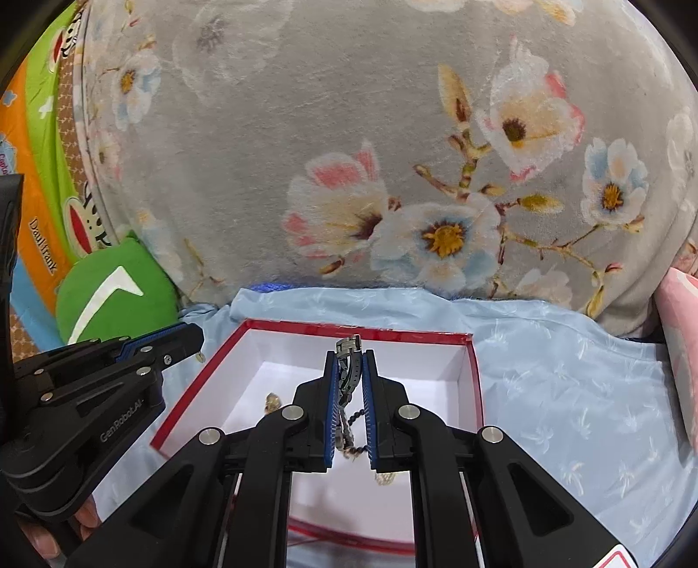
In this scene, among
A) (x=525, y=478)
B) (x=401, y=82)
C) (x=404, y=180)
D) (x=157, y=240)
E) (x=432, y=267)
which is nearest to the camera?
(x=525, y=478)

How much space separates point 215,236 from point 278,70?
0.316m

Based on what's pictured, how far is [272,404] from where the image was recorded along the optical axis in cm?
34.5

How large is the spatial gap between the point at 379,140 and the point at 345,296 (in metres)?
0.260

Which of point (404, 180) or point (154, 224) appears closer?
point (404, 180)

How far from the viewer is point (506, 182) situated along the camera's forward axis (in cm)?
30.8

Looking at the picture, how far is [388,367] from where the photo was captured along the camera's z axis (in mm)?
367

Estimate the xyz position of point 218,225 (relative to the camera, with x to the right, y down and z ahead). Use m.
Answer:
(-0.241, -0.124, 0.441)

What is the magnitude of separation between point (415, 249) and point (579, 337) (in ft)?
1.093

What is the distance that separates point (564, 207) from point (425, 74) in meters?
0.276

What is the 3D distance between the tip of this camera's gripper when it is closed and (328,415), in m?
0.053

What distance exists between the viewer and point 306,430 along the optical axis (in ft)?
0.235

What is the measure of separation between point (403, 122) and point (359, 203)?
135 millimetres

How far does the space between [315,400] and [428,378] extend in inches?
12.41

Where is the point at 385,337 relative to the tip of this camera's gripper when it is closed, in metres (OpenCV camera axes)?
(0.043, 0.019, 0.214)

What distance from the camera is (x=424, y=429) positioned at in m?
0.067

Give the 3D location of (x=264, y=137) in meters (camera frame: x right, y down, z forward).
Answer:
(-0.124, -0.223, 0.326)

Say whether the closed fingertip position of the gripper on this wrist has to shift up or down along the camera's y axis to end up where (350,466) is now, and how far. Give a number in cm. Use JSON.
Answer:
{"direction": "down", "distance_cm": 16.3}

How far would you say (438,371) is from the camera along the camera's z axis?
0.350 m

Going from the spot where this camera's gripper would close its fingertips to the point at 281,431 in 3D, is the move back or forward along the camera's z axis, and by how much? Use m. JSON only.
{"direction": "back", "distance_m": 0.063}

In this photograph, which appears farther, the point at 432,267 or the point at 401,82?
the point at 432,267

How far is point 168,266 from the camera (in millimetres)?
518

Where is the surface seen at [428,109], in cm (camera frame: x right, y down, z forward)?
(9.7, -22.9, 27.1)

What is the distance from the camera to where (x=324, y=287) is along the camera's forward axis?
1.657 feet

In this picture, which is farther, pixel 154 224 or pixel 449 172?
pixel 154 224

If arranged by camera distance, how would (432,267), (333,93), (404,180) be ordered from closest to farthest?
(333,93)
(404,180)
(432,267)

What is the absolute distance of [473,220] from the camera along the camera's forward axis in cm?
35.9
